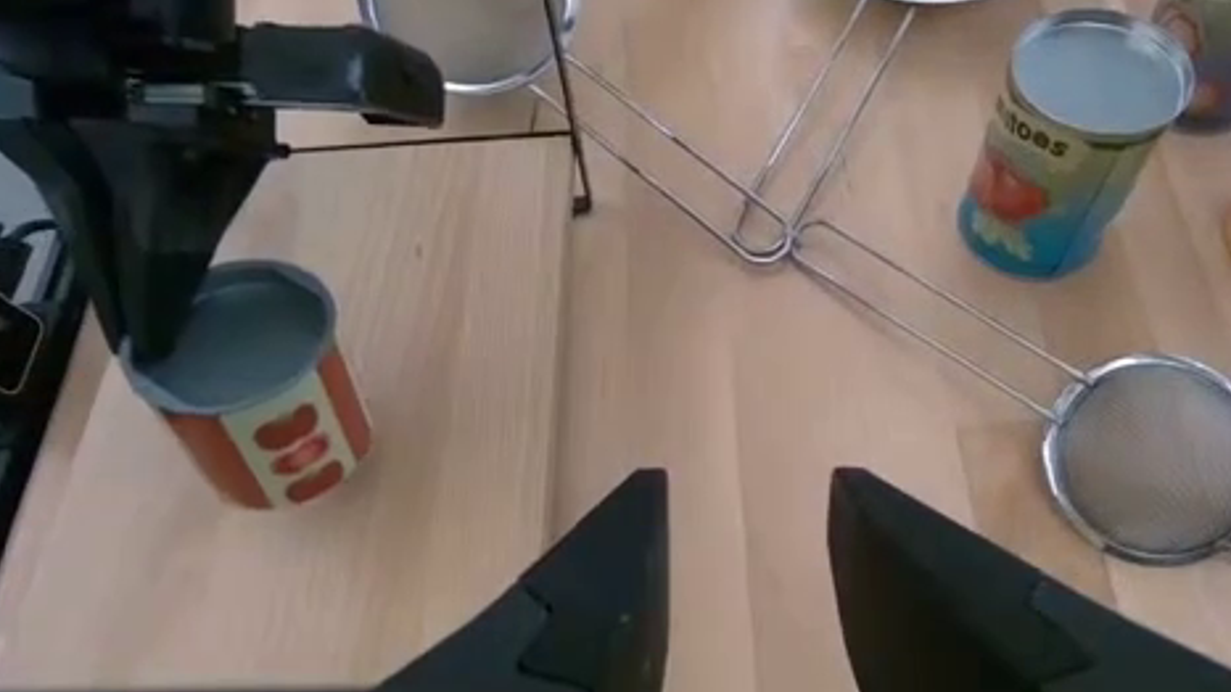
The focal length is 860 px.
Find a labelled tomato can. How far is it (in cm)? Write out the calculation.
Pixel: (249, 389)
Edge pixels: (196, 297), (342, 478)
Apparent size = sqrt((342 - 196)^2 + (478 - 297)^2) = 233 px
Real size ≈ 7.8 cm
Depth = focal length * real size / apparent size = 860 * 7.8 / 233 = 28.8 cm
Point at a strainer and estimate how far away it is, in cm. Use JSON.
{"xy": [1153, 450], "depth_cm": 32.5}
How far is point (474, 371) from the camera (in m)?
0.350
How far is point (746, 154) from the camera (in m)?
0.449
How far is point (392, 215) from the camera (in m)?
0.393
